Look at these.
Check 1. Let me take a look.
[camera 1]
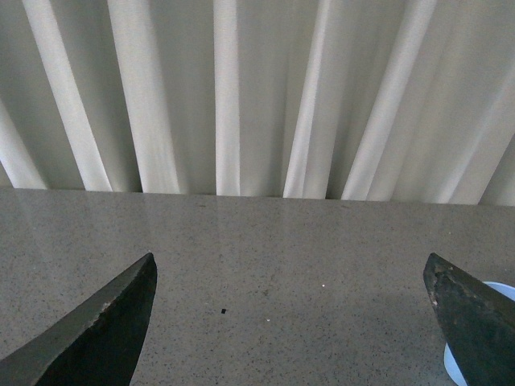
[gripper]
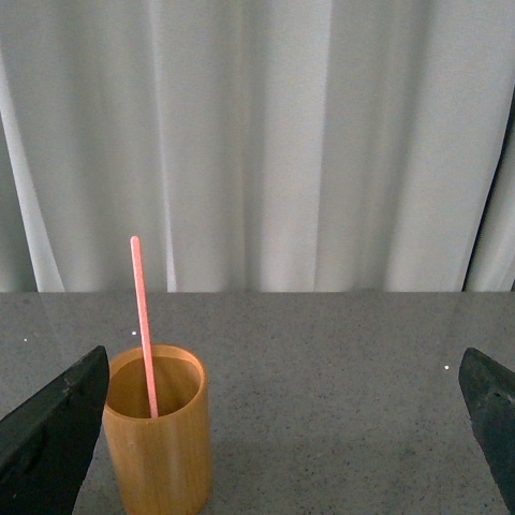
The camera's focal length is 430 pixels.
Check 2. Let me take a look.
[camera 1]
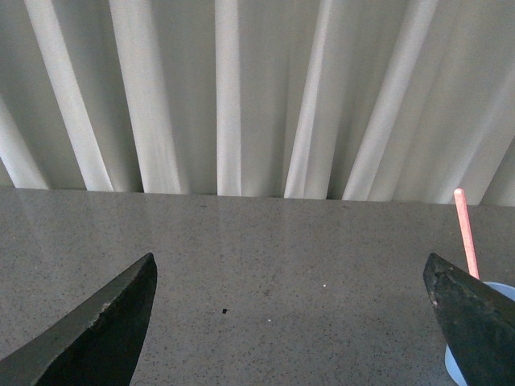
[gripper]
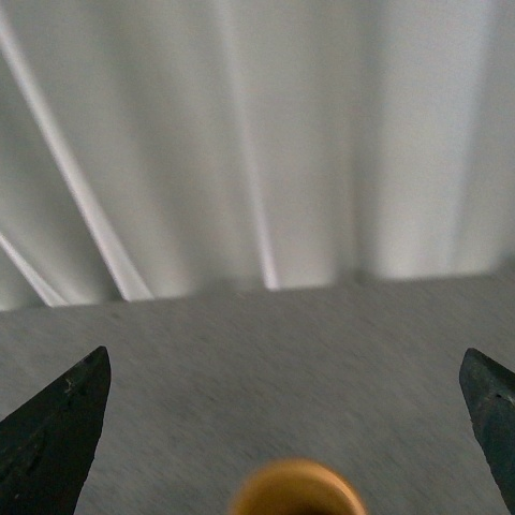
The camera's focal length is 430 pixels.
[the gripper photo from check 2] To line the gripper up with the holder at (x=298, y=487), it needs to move 2.9 centimetres right.
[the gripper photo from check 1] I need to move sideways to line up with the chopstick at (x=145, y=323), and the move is 8.5 centimetres left.
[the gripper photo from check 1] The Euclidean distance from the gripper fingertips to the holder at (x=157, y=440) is 22.7 centimetres.
